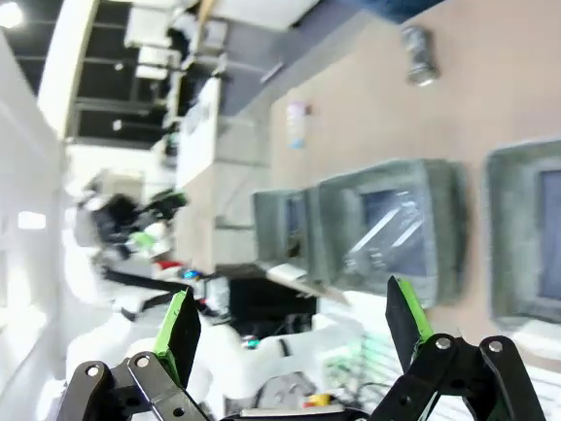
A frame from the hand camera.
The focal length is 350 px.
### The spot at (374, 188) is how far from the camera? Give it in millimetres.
About 677 millimetres from the camera.

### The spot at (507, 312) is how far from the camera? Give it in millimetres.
About 375 millimetres from the camera.

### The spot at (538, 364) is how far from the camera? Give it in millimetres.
About 359 millimetres from the camera.

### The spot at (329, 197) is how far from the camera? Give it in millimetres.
About 716 millimetres from the camera.

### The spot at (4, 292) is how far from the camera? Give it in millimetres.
About 2497 millimetres from the camera.

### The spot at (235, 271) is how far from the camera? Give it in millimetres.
About 2157 millimetres from the camera.

